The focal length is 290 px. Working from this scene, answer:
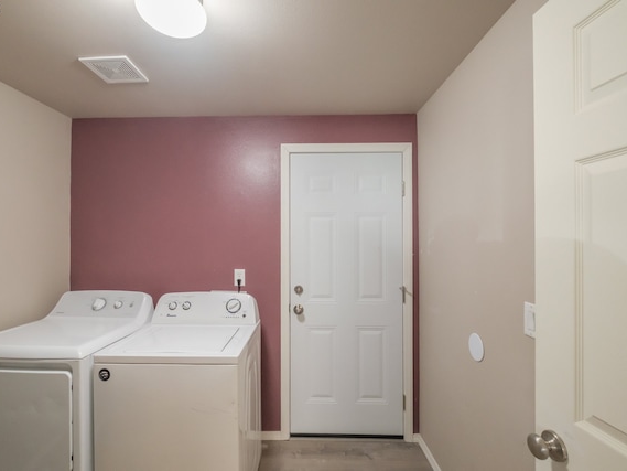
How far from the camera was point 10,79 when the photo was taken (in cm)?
155

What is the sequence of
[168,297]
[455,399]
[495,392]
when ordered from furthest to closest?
[168,297] → [455,399] → [495,392]

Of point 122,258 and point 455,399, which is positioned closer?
point 455,399

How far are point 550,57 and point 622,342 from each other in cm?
63

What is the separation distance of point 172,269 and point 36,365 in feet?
2.93

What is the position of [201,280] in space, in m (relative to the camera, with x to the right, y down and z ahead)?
(-0.81, 0.32, 2.05)

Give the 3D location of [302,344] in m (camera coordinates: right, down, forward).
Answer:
(-0.08, 0.78, 2.06)

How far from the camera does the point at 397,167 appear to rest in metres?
2.09

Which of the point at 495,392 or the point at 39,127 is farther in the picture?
the point at 39,127

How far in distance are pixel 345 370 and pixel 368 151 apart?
5.11 feet

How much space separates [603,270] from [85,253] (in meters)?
2.67

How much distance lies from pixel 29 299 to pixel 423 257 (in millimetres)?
2561

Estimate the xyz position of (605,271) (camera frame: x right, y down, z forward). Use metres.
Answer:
(0.55, 0.07, 0.57)

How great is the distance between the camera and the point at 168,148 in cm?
206

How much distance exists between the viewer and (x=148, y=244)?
2.06 meters

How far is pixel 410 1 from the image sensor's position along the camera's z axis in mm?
1094

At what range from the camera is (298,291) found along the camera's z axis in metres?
2.07

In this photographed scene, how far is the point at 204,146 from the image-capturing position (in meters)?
2.07

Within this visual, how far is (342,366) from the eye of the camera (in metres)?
2.07

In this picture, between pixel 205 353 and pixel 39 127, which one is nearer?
pixel 205 353

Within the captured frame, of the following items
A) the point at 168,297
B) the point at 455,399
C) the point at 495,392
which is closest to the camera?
the point at 495,392

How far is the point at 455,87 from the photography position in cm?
155

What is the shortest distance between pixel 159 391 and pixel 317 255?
3.98 feet
